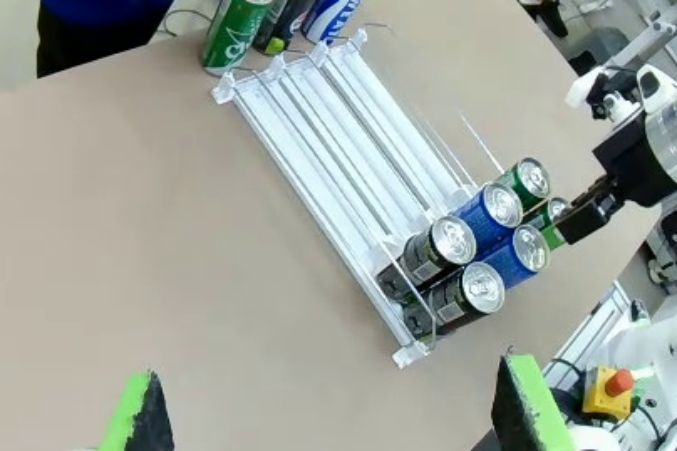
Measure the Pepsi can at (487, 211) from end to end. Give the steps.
Actual size ≈ 5.3 cm
Opposite edges: (475, 195), (506, 236)
Size in pixels = sqrt((506 - 475)^2 + (236 - 195)^2) = 51 px
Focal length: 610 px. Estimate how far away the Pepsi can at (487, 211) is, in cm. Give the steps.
Depth = focal length * actual size / size in pixels = 610 * 5.3 / 51 = 63.4 cm
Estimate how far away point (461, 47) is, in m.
0.924
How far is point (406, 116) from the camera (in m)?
0.796
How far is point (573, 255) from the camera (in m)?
0.823
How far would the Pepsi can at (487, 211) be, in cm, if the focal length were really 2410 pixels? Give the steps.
Depth = focal length * actual size / size in pixels = 2410 * 5.3 / 51 = 250.5 cm
